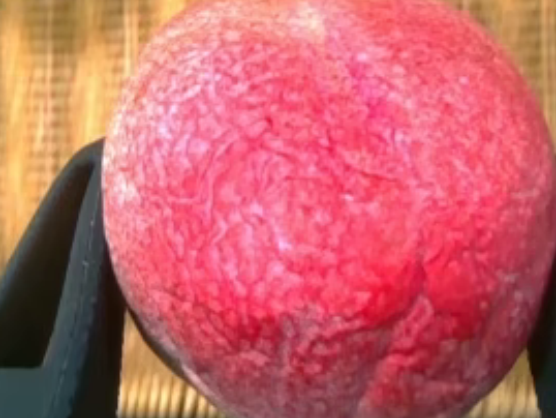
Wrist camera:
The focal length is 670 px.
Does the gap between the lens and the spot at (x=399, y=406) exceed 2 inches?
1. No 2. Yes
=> 2.
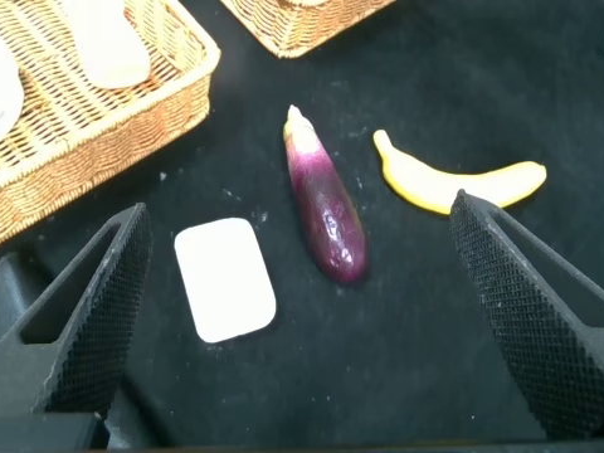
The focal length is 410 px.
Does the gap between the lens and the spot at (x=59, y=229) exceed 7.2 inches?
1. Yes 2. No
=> 1.
